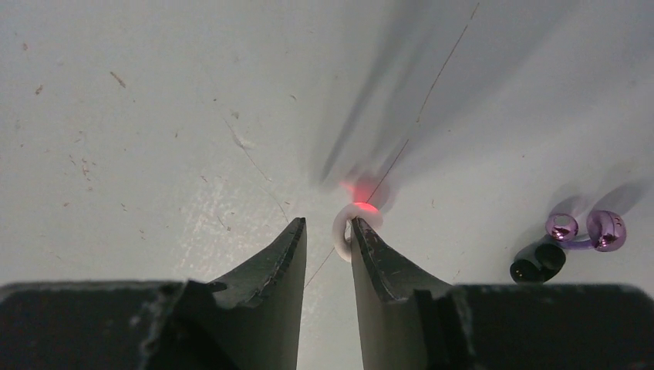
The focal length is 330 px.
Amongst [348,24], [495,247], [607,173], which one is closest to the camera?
[348,24]

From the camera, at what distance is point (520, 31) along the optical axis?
11.5 centimetres

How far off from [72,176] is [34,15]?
0.241 ft

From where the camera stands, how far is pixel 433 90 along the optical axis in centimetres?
12.8

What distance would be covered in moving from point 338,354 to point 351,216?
0.123 metres

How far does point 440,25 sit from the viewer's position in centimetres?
11.6

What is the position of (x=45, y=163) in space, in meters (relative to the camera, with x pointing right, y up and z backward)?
(-0.139, 0.011, -0.160)

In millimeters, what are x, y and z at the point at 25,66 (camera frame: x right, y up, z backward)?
(-125, 49, -135)

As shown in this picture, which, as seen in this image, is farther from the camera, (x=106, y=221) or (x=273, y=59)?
(x=106, y=221)

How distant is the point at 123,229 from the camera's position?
0.180 meters

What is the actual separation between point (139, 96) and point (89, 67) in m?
0.021

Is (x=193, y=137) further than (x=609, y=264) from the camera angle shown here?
No

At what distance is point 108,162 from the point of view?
0.157 metres

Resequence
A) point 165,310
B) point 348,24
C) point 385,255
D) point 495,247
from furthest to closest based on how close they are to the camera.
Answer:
1. point 495,247
2. point 348,24
3. point 385,255
4. point 165,310

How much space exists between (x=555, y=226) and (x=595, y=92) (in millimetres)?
60

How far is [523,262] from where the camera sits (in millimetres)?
167

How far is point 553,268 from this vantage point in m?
0.160

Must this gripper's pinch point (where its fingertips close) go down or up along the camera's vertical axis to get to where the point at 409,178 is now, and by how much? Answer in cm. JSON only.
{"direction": "up", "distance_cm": 2.1}

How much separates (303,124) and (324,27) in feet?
0.127

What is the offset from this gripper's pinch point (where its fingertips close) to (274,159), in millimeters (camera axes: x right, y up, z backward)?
(-24, 29, 0)

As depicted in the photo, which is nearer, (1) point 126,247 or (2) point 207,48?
(2) point 207,48

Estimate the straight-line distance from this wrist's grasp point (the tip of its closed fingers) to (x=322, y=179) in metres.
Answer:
0.021

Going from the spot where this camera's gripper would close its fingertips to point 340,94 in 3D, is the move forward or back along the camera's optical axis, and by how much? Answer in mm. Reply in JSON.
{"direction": "back", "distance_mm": 18}

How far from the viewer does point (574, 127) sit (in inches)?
5.18

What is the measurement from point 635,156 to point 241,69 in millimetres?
165

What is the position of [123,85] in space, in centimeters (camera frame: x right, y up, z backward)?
(-8.5, 4.2, -13.6)

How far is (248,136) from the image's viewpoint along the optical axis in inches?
5.70
